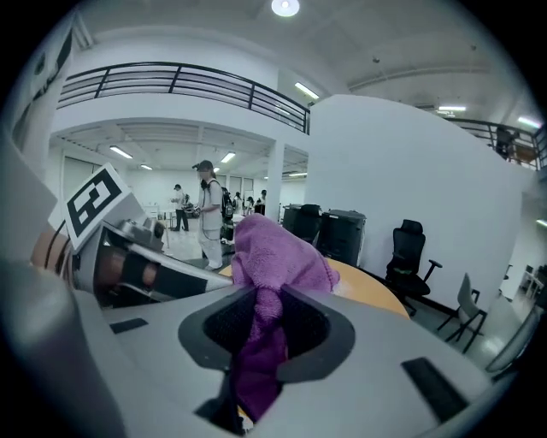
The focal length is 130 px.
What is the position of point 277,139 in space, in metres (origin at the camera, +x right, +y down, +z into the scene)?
(0.151, -1.661, 2.342)

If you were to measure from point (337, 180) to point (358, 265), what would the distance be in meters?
1.590

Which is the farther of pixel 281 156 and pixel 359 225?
pixel 281 156

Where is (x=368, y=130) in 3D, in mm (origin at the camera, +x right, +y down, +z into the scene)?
(1677, -1541, 1598)

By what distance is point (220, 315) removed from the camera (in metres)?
0.061

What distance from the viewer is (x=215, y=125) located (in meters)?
1.777

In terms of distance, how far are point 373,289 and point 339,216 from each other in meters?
1.121

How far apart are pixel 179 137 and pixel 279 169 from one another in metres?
2.447

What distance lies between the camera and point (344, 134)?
78.75 inches

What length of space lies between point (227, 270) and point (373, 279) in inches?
36.02

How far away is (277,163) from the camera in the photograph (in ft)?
8.102

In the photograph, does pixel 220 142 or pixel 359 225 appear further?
pixel 220 142

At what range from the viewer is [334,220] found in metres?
1.603

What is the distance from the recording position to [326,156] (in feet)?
7.868

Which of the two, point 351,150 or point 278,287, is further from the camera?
point 351,150

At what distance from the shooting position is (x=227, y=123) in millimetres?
1817

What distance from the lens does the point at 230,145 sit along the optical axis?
3117mm

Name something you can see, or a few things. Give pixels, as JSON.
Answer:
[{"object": "cloth", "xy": [274, 253]}]
